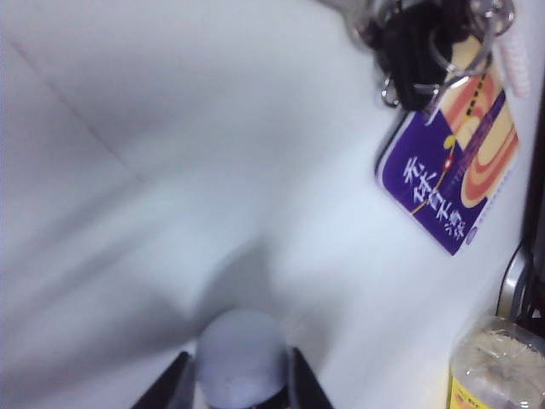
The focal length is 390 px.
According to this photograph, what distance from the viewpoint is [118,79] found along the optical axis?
0.074 metres

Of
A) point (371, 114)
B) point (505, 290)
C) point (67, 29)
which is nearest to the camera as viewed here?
point (67, 29)

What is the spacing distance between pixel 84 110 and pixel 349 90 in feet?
0.236

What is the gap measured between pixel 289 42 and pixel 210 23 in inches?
0.86

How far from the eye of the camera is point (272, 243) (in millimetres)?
117

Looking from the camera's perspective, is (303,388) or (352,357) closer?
(303,388)

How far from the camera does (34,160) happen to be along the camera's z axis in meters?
0.070

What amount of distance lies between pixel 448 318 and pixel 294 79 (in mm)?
205

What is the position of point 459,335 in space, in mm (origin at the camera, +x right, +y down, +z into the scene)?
(130, 92, 269)

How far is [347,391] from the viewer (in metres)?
0.189

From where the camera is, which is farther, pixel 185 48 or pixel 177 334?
pixel 177 334

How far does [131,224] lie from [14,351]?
3.4 cm

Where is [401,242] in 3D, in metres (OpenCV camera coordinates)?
(0.057, 0.017, 0.169)

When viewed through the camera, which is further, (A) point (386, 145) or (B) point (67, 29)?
(A) point (386, 145)

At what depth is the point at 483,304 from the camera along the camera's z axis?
10.99 inches

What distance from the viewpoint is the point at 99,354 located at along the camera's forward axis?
0.094m

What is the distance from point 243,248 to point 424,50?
7.6 cm

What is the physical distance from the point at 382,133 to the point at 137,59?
8.4 cm

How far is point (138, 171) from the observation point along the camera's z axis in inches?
3.26

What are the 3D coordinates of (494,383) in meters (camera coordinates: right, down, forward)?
(0.146, 0.119, 0.254)

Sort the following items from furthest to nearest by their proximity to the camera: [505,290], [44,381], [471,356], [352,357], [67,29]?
[505,290]
[471,356]
[352,357]
[44,381]
[67,29]

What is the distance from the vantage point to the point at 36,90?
66mm

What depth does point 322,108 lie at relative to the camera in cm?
10.9
